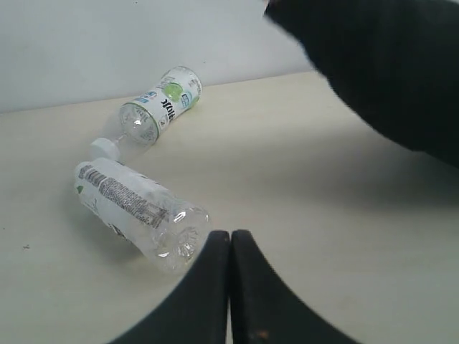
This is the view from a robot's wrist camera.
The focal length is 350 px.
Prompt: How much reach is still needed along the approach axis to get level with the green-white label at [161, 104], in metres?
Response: 0.419 metres

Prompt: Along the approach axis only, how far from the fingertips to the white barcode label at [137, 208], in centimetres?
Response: 18.0 centimetres

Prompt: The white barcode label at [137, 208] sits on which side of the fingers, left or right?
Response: Left

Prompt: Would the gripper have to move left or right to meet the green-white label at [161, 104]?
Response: Left

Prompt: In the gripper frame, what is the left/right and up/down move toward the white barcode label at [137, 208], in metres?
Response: Left: 0.078 metres / down: 0.080 metres

